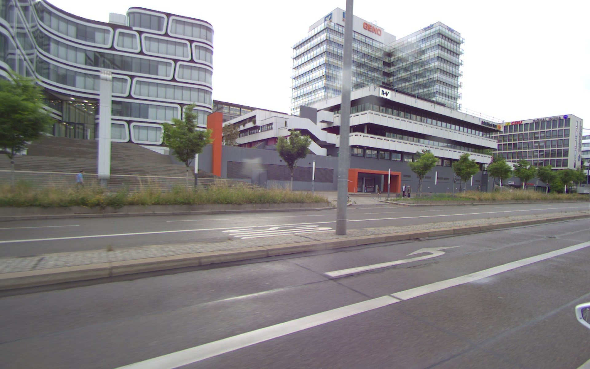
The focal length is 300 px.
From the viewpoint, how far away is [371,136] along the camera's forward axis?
175 feet

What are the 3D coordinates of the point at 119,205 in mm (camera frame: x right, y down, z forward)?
(-9032, 931, 15336)

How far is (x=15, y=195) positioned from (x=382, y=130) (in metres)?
58.7

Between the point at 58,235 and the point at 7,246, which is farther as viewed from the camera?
the point at 58,235

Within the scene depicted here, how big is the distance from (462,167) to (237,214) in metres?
34.6

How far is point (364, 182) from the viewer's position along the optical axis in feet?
166

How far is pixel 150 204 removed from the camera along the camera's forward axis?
16135 millimetres

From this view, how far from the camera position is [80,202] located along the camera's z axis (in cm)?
1450

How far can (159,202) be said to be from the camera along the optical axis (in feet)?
53.8

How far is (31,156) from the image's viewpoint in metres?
27.1

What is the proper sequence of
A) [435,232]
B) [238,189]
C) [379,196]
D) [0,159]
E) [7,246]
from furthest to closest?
[379,196], [0,159], [238,189], [435,232], [7,246]

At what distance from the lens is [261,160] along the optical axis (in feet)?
142

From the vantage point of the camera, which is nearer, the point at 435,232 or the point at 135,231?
the point at 135,231

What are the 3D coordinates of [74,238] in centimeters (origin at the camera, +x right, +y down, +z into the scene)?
(-572, 128, 777)

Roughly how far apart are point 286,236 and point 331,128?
177 feet

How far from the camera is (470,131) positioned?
7109 cm

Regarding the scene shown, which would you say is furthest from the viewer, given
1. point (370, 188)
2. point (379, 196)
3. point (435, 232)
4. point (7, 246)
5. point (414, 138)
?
point (414, 138)

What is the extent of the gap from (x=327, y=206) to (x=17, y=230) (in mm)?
16581

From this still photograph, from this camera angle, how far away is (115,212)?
1472cm

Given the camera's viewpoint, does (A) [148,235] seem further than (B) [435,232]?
No

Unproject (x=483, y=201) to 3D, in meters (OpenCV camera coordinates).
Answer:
(21.84, 1.64, 35.52)

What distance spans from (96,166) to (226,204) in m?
13.3

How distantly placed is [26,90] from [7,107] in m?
1.47
